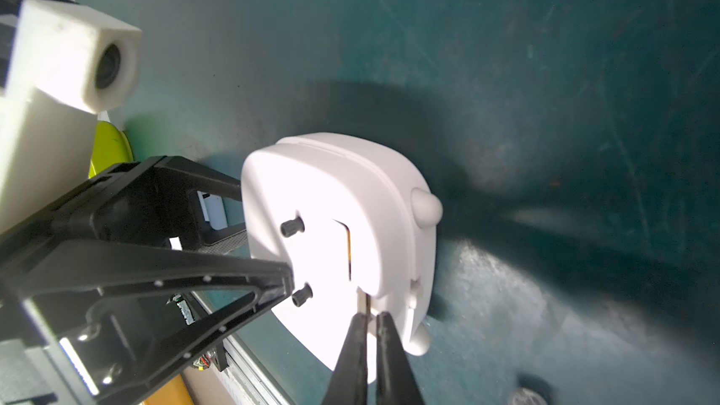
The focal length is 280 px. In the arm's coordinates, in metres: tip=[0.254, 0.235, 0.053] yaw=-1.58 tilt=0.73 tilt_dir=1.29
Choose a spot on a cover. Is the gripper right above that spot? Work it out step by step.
Cover: pixel (324, 260)
Going straight down, the gripper lands at: (388, 309)
Offset right in the picture ≈ -0.027 m
Offset up in the picture ≈ 0.011 m
Picture right, in the arm's axes = (cos(yaw), sin(yaw)) = (cos(-1.58), sin(-1.58)) = (-0.009, -1.000)
Picture up, in the arm's axes = (-sin(yaw), cos(yaw)) = (1.000, -0.009)
Move = offset right × picture right + offset up × picture up = -0.027 × (-0.009, -1.000) + 0.011 × (1.000, -0.009) = (0.011, 0.027) m
Target = tip + move = (0.254, 0.235) + (0.011, 0.027) = (0.265, 0.262) m
Length of the move = √(0.011² + 0.027²) = 0.029 m
Lined up (within 0.02 m)? 0.029 ≥ 0.02, so no
